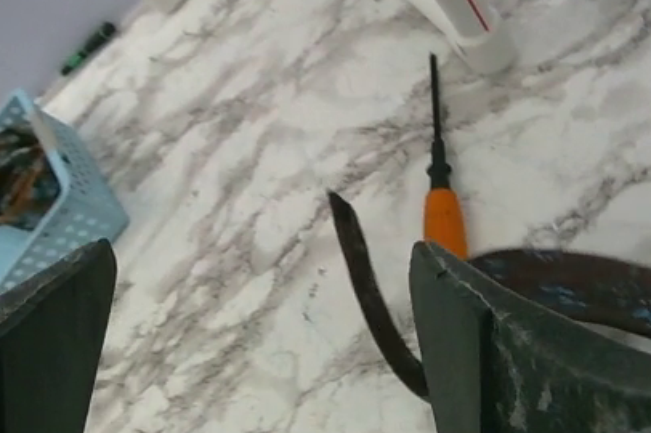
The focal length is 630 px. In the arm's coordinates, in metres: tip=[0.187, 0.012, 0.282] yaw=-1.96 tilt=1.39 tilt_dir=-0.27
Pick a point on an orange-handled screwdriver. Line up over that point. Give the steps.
Orange-handled screwdriver: pixel (443, 212)
Going straight down, the gripper lands at: (552, 396)
Offset right in the picture ≈ -0.041 m
Offset up in the picture ≈ 0.117 m
Picture right, in the arm's axes = (cos(yaw), sin(yaw)) = (cos(-1.96), sin(-1.96)) = (-0.379, -0.925)
Picture up, in the arm's axes = (-sin(yaw), cos(yaw)) = (0.925, -0.379)
Move = offset right × picture right + offset up × picture up = -0.041 × (-0.379, -0.925) + 0.117 × (0.925, -0.379) = (0.124, -0.006) m
Goal = tip + move = (0.187, 0.012) + (0.124, -0.006) = (0.311, 0.006) m
Length of the move = √(0.124² + (-0.006)²) = 0.124 m
Lined up before the move (within 0.02 m)? 0.124 ≥ 0.02, so no
